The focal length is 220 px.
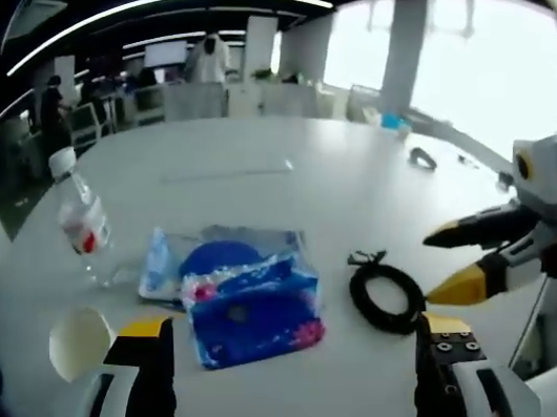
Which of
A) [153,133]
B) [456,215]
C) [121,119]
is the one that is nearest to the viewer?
[456,215]

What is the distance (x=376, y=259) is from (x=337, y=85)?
404.5 centimetres

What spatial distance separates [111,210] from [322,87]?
3.635 m

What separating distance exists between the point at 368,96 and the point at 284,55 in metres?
4.660

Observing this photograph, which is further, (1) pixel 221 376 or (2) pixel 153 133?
(2) pixel 153 133

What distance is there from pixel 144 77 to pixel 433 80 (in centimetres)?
369.1

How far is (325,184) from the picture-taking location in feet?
1.561

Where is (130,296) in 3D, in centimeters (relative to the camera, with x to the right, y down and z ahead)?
(-18.3, 10.4, 21.4)

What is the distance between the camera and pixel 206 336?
0.180 metres

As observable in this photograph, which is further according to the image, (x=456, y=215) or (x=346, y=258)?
(x=456, y=215)

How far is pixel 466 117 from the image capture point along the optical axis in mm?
1501

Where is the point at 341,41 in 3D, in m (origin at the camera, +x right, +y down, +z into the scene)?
(1.071, -3.044, 3.081)

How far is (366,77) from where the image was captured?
2.793m

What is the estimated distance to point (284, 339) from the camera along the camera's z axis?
191 millimetres

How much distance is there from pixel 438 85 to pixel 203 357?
280.8 centimetres

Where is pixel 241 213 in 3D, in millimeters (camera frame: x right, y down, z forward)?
(-62, 8, 367)

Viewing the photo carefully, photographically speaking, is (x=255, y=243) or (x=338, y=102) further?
(x=338, y=102)

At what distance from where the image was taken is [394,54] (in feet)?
6.908

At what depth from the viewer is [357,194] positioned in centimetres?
45.5

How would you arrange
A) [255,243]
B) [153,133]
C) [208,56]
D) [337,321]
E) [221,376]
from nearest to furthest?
[221,376]
[337,321]
[255,243]
[153,133]
[208,56]

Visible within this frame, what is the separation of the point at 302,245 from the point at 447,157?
114.1cm

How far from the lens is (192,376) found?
0.154 metres

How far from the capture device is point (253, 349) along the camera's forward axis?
181 mm
